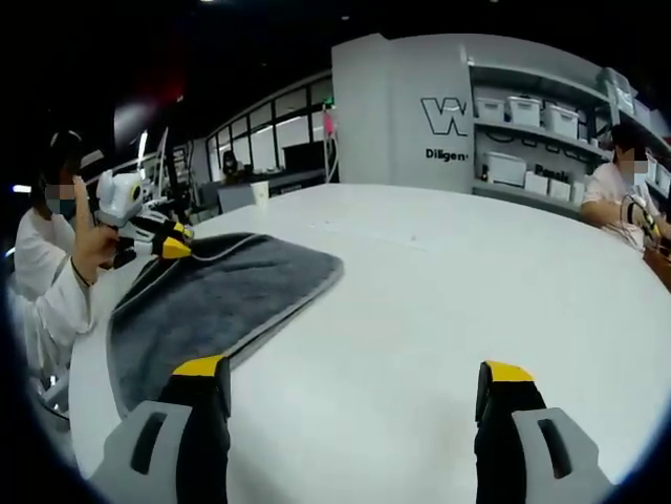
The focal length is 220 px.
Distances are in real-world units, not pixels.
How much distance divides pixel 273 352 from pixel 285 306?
0.06 metres

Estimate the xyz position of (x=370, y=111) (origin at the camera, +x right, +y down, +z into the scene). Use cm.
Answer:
(26.9, -180.5, 220.5)

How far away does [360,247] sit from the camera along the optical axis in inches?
14.22

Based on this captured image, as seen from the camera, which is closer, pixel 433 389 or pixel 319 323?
pixel 433 389

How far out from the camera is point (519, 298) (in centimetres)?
20.3

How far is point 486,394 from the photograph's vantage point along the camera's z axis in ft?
0.23

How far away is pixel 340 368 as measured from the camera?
157 mm

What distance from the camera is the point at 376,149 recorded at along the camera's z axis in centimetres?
239.7

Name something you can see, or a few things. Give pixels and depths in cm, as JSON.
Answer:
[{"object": "towel", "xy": [220, 293], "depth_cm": 24.2}]

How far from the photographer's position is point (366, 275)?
280 mm

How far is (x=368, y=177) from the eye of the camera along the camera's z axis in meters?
2.60

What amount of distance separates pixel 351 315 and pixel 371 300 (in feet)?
0.10

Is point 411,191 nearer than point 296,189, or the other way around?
point 411,191

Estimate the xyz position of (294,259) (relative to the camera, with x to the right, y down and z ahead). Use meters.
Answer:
(-0.077, -0.004, 0.310)

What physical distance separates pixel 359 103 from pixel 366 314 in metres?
2.82

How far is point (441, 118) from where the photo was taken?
1933 millimetres

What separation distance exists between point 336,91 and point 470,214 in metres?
2.73

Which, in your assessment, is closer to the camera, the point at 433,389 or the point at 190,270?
the point at 433,389
